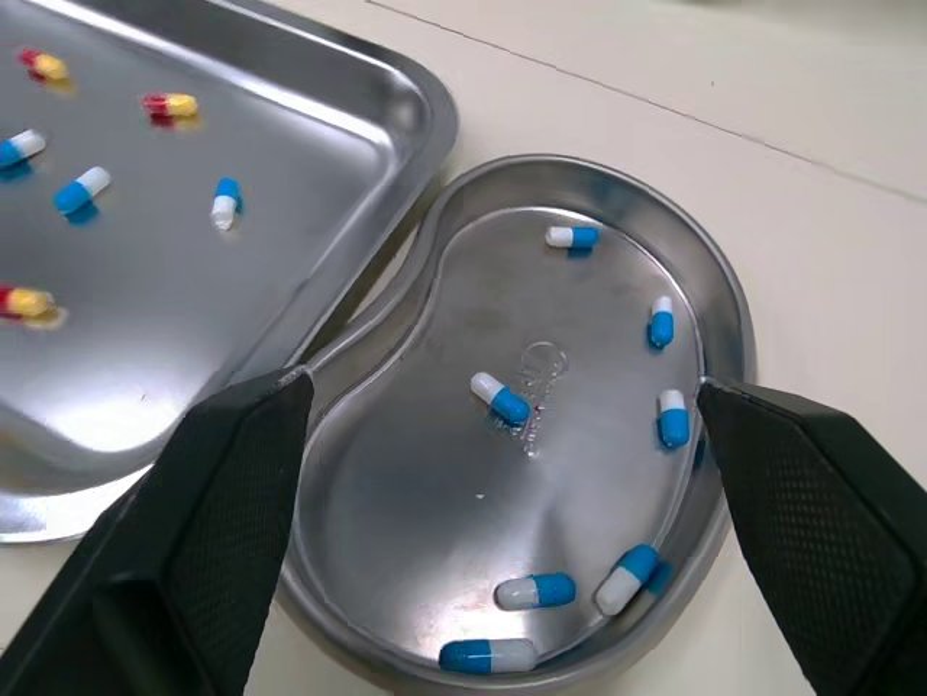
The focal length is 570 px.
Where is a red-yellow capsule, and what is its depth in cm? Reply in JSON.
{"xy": [160, 105], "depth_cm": 23.2}
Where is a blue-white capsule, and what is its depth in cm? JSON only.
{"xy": [513, 653], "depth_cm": 13.8}
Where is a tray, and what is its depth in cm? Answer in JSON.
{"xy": [333, 129], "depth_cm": 24.7}
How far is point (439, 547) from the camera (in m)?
0.157
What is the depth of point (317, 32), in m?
0.240
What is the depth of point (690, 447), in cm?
18.3
